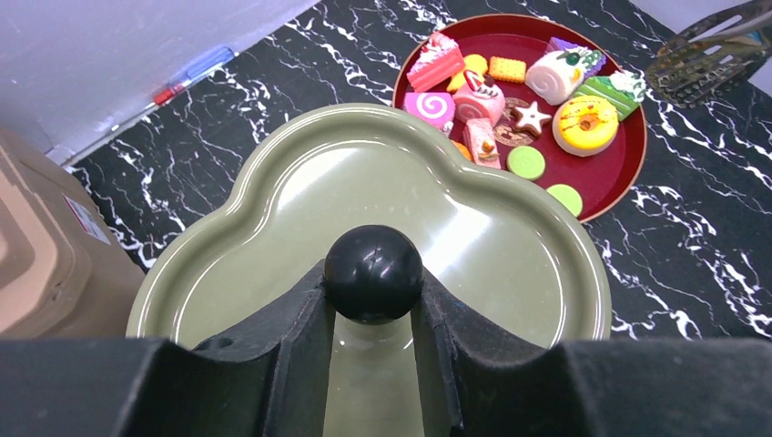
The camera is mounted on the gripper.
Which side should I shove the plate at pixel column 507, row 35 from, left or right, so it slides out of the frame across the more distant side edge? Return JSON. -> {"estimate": "right"}
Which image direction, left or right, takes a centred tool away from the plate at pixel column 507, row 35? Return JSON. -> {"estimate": "left"}
